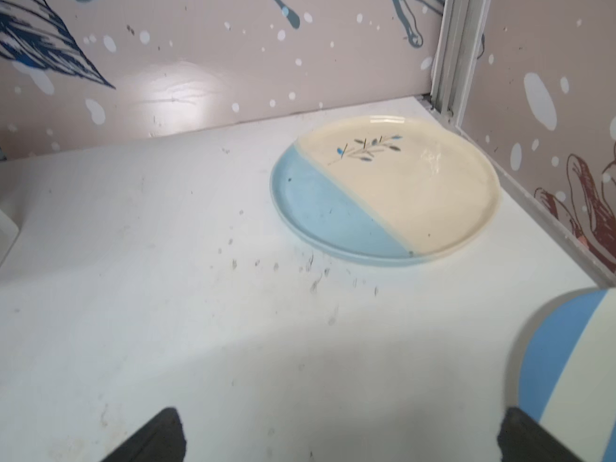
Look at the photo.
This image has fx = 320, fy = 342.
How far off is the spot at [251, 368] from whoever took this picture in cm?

19.6

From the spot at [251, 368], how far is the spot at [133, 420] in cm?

6.6

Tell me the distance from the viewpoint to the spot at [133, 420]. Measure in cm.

18.2

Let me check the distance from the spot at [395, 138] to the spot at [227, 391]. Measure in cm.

28.2

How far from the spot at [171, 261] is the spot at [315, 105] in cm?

31.7

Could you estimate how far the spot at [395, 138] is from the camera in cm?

34.7

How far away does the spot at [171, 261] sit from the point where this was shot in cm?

26.3

